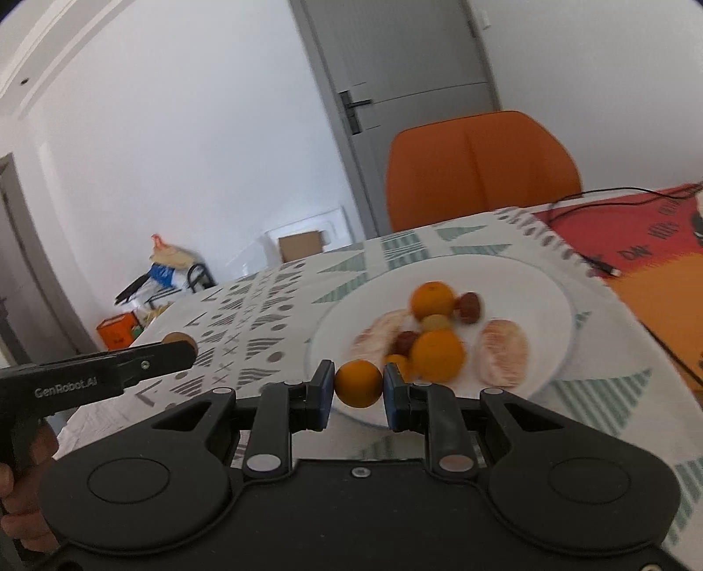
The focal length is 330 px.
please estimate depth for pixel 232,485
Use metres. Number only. 0.05
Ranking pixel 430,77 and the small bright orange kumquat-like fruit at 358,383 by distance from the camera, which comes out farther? pixel 430,77
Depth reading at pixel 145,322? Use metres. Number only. 1.88
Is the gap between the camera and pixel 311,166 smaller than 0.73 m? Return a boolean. false
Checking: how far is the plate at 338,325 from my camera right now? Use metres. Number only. 0.29
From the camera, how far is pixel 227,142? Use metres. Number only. 1.56
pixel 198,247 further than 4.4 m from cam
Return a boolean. false
